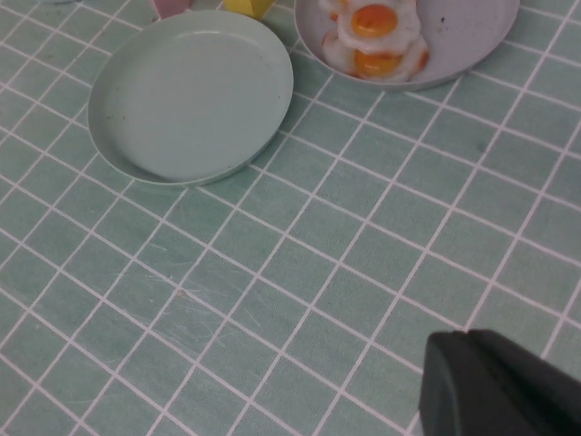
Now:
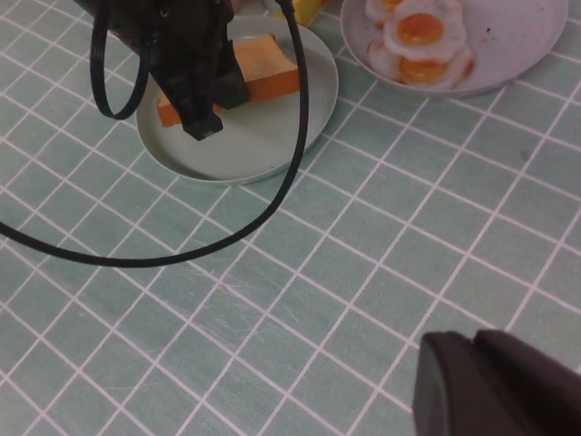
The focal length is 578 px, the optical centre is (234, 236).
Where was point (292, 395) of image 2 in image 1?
[255, 401]
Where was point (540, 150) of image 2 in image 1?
[496, 142]
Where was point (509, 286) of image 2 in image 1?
[468, 282]
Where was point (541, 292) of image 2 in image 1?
[500, 286]
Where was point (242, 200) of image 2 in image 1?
[200, 202]
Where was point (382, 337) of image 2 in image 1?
[343, 338]
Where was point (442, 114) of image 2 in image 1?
[399, 108]
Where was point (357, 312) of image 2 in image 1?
[319, 314]
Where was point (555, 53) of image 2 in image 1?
[509, 41]
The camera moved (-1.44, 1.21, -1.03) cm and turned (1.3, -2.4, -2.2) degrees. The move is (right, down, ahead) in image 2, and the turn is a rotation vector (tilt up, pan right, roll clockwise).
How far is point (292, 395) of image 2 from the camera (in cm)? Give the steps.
In image 1: (255, 401)
Lens distortion: small
With the camera's turn undone = (255, 401) rotated by (-1.3, 2.4, 2.2) degrees = (273, 417)
Parallax in y = 417 - 395 = 22 px
Pixels from centre = 417 - 236 = 181 px
Depth = (focal length * move down - pixels from centre * move ahead) / parallax = (578 * 1.21 - 181 * (-1.03)) / 22 = (699.38 - (-186.43)) / 22 = 885.81 / 22 = 40.3 cm
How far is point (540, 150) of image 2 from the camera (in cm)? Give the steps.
In image 1: (496, 142)
Lens distortion: small
With the camera's turn undone = (496, 142) rotated by (-1.3, 2.4, 2.2) degrees = (528, 164)
Parallax in y = 164 - 150 = 14 px
Pixels from centre = 164 - 236 = -72 px
Depth = (focal length * move down - pixels from centre * move ahead) / parallax = (578 * 1.21 - (-72) * (-1.03)) / 14 = (699.38 - 74.16) / 14 = 625.22 / 14 = 44.7 cm
